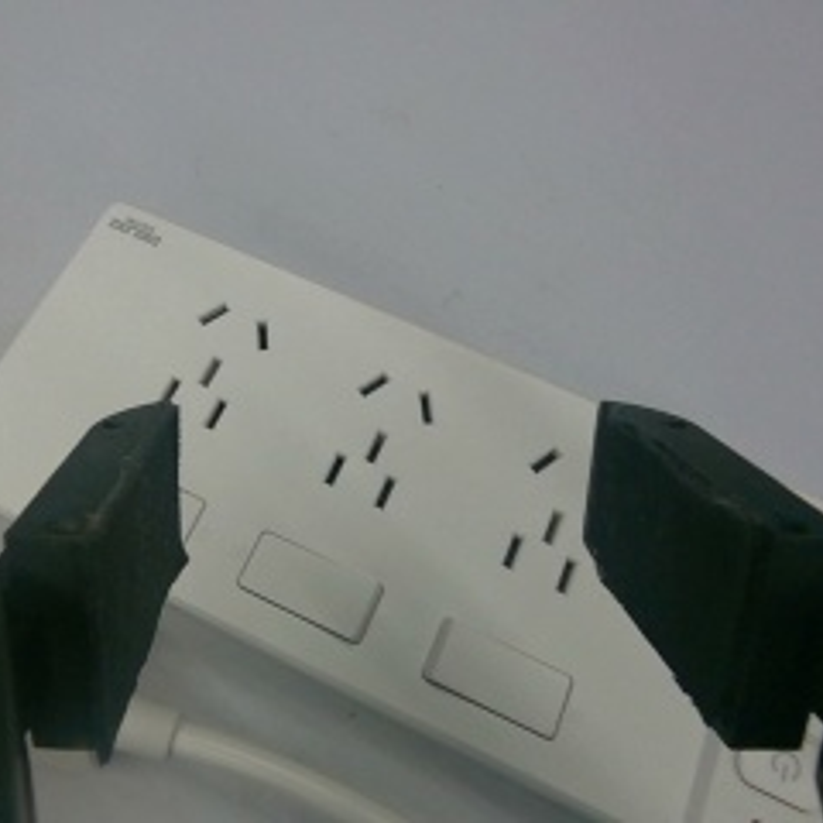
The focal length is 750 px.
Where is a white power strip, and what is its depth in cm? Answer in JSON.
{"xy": [385, 457], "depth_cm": 17.4}
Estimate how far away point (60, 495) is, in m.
0.075
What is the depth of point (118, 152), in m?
0.236
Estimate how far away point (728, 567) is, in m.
0.073
